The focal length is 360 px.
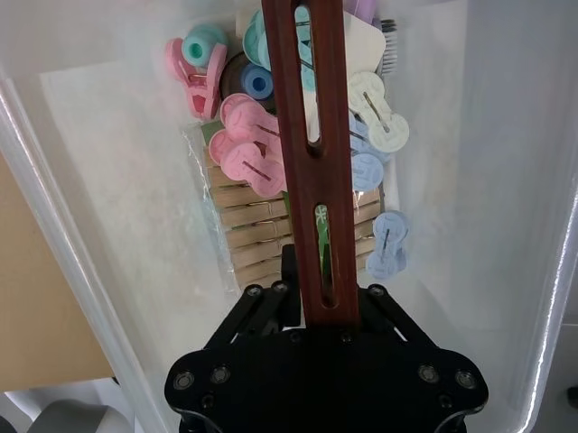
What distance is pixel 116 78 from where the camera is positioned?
243 mm

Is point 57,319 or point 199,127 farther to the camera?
point 57,319

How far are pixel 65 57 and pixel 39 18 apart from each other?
2.4cm

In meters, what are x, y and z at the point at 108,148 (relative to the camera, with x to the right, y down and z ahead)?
(-0.137, -0.053, 0.271)

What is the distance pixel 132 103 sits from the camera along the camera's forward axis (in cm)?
25.0

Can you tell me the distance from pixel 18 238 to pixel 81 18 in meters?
0.226

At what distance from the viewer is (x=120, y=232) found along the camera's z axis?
30.5 cm

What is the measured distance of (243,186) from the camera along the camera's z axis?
0.794 ft

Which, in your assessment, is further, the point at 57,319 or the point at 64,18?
the point at 57,319

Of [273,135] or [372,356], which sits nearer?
[372,356]

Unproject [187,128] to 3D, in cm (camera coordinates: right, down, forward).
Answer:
(-6.9, -6.1, 24.4)

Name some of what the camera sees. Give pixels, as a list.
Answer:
- bar (302, 134)

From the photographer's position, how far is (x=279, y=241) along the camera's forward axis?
0.849ft

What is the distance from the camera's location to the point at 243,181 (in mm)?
239

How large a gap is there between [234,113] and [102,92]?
11.4 cm

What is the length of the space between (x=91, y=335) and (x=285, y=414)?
0.379m

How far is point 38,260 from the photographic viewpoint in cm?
35.0

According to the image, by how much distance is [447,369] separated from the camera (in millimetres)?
110
